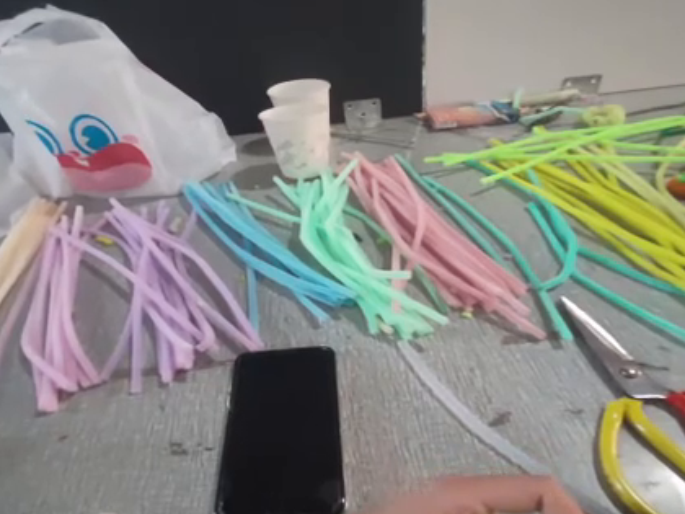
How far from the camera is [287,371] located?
1.076 ft

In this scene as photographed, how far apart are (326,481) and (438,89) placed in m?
0.66

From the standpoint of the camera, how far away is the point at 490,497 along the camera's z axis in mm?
191

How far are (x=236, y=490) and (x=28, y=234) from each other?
1.419 ft

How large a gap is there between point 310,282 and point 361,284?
0.05 m

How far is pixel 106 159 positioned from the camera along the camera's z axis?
22.17 inches

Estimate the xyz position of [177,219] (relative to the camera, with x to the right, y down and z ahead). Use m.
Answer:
(-0.171, -0.049, 0.538)

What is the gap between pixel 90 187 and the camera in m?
0.59

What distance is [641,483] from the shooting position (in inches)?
9.67

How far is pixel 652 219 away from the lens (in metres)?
0.43

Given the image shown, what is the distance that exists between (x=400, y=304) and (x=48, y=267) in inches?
13.44

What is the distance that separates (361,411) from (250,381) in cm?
7.7

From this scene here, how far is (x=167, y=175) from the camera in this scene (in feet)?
1.93

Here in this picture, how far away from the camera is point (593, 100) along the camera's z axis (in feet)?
2.33

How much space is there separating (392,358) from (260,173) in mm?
389

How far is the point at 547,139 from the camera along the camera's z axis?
1.976ft

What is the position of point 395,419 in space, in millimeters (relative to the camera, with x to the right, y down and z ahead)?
(32, 131, 299)

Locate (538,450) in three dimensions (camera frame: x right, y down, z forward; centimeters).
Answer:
(10.9, 14.3, 27.2)
